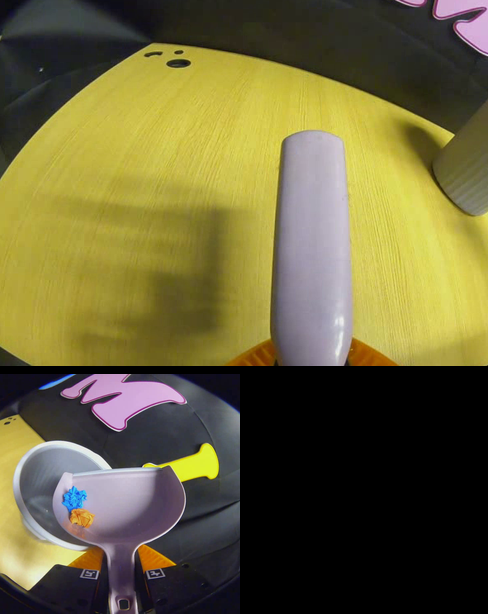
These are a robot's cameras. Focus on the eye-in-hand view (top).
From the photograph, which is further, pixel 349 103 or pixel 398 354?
pixel 349 103

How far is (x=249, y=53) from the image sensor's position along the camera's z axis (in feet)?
1.82

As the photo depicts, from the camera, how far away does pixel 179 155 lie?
32.6 centimetres

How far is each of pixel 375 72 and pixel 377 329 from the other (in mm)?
555

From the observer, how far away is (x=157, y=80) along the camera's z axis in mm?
447

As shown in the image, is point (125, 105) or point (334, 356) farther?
point (125, 105)

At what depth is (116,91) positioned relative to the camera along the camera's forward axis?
412 mm

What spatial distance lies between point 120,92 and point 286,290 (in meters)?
0.46

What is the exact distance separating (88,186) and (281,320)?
27.9 cm

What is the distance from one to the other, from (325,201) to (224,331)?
0.542ft

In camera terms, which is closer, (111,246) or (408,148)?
(111,246)

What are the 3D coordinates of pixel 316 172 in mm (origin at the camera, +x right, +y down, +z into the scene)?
(36, -7, 130)

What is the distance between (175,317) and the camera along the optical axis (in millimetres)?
198

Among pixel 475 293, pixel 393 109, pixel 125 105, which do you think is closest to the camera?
pixel 475 293

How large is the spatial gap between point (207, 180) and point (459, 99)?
59.8 cm

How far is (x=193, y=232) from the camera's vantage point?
0.848 feet

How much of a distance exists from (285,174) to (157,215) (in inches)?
6.96

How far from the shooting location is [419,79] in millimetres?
452

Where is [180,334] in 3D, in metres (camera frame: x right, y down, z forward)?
(-0.063, 0.141, 0.188)

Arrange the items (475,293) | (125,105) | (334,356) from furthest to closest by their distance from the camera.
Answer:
(125,105) → (475,293) → (334,356)

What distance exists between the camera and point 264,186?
12.26 inches

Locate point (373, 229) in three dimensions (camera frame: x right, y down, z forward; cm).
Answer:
(15.9, 6.4, 29.3)

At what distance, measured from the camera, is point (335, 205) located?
0.12 metres
